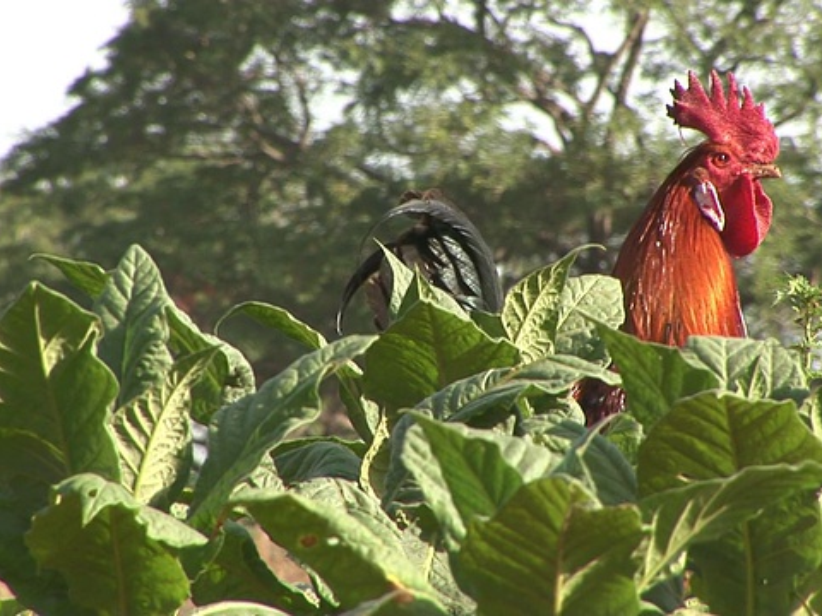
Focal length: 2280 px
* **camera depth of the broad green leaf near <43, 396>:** 67.9 inches
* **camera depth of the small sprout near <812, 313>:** 78.8 inches
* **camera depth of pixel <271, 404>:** 68.7 inches
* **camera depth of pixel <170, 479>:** 69.1 inches
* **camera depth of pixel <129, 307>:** 70.0 inches
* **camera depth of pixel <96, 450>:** 67.9 inches
